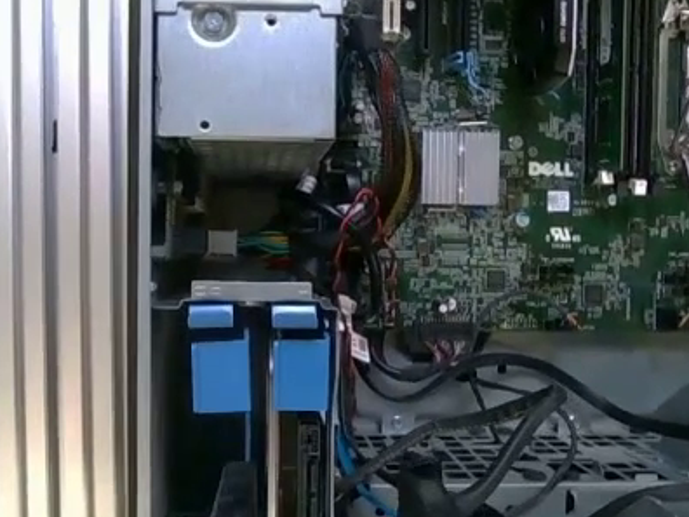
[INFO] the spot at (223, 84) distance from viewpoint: 236 mm
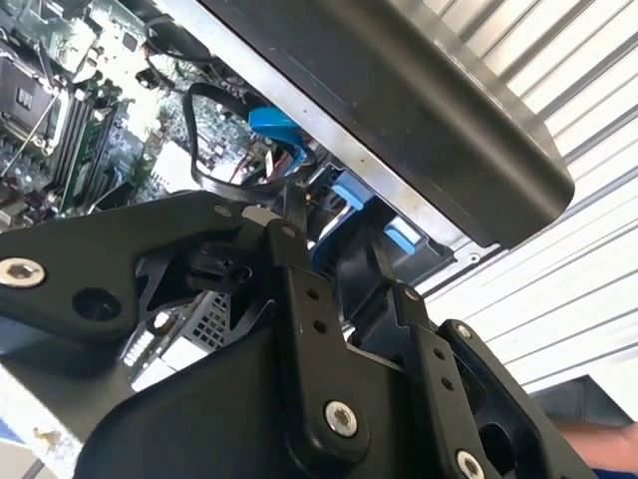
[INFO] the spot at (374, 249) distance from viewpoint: 142 mm
